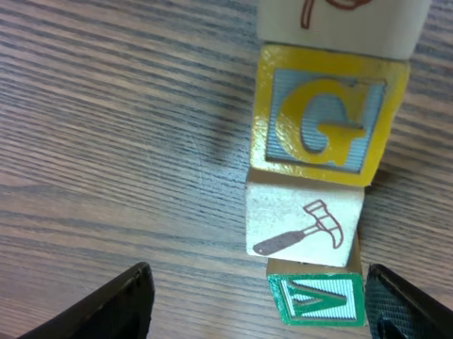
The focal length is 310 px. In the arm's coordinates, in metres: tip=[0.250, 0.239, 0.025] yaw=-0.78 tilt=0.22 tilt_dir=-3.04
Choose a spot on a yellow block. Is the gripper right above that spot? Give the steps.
Yellow block: at (343, 76)
Where the gripper would land: (258, 274)
Gap right in the image ≈ 0.017 m
Gap up in the image ≈ 0.064 m
Image right, in the arm's axes = (cos(yaw), sin(yaw)) = (cos(-0.78), sin(-0.78)) = (0.711, -0.703)
Image up, in the arm's axes = (-sin(yaw), cos(yaw)) = (0.703, 0.711)
Move = gap right · image right + gap up · image up = 0.017 · (0.711, -0.703) + 0.064 · (0.703, 0.711) = (0.057, 0.034) m
Target = tip + move = (0.250, 0.239) + (0.057, 0.034) = (0.307, 0.273) m
Length of the move = √(0.057² + 0.034²) = 0.066 m
Lined up (within 0.02 m)? 0.066 ≥ 0.02, so no
